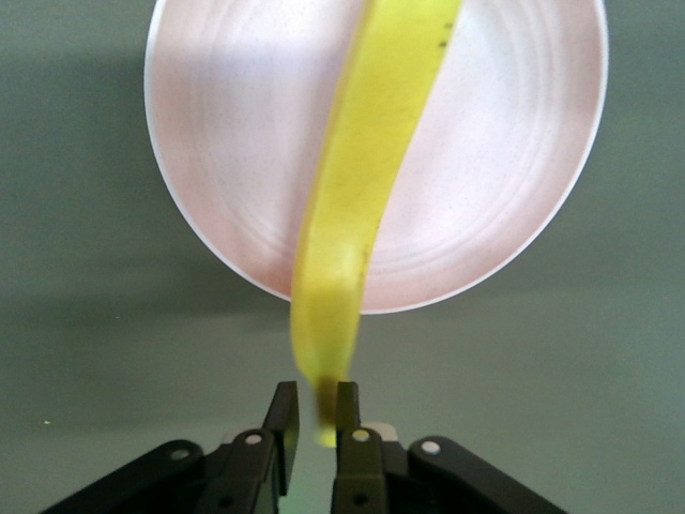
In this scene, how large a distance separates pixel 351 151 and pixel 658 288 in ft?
0.760

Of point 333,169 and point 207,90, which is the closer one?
point 333,169

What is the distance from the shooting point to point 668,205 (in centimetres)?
23.3

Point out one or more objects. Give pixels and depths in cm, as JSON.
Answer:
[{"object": "banana", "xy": [376, 162], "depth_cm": 16.2}, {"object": "pink plate", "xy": [504, 162], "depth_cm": 20.4}]

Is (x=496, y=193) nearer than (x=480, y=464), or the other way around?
(x=480, y=464)

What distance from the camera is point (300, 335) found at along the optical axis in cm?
16.6

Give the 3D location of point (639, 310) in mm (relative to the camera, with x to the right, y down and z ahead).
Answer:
(194, 34, 270)

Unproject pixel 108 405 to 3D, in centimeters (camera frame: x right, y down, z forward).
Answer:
(-16.8, 10.4, 29.2)

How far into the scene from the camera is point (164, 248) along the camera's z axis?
0.233 metres

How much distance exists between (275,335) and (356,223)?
0.425ft

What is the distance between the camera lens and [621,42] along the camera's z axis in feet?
0.627

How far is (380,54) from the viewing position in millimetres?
147

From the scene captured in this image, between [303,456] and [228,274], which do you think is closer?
[228,274]

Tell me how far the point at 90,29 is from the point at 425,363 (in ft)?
0.859

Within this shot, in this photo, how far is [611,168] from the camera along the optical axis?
22.1 centimetres

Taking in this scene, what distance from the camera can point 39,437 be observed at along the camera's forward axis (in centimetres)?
30.5

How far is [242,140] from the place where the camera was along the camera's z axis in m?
0.195
